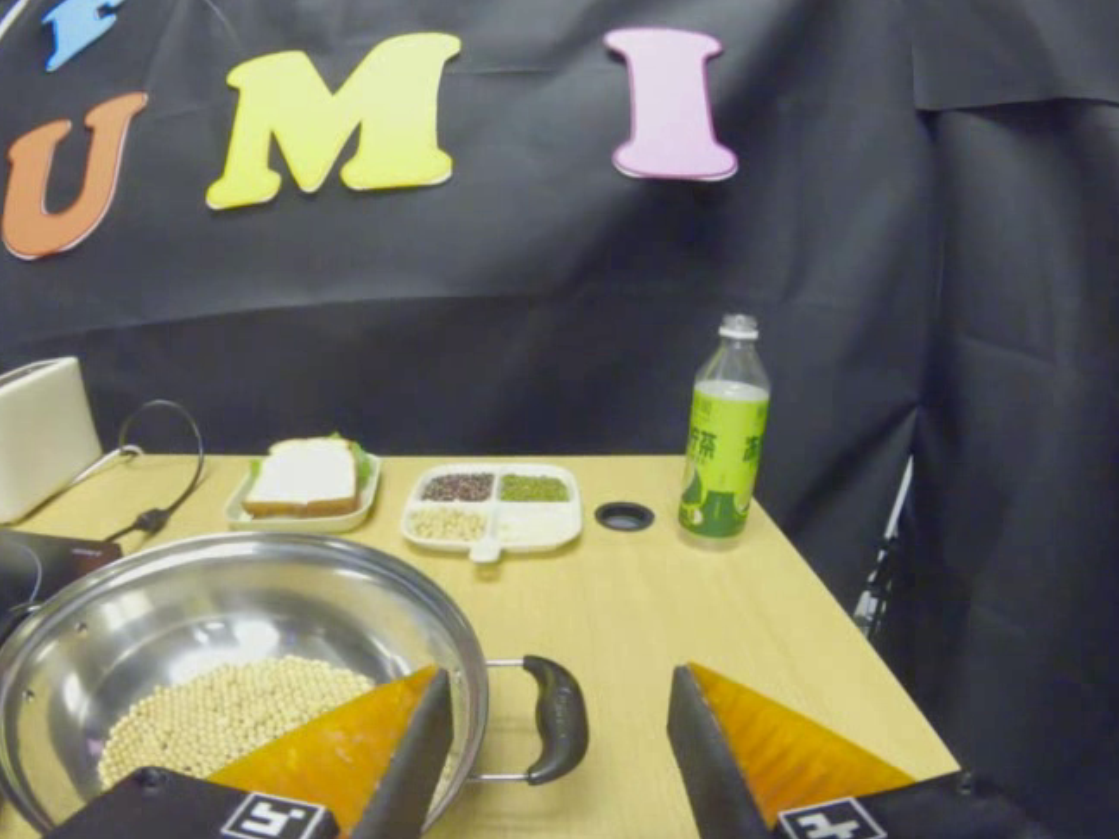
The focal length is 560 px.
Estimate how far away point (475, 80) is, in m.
0.599
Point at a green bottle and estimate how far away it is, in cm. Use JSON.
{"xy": [729, 382], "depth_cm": 40.3}
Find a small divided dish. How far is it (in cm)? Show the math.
Location: (460, 503)
Edges: (404, 507), (581, 507)
Span in the image = 581 - 404 = 177 px
True span ≈ 16.4 cm
Distance from the camera = focal length * true span / span in the image = 560 * 16.4 / 177 = 51.9 cm
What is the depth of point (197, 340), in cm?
67.8
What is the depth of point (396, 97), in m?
0.605
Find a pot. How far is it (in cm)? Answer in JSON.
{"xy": [246, 598], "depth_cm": 30.3}
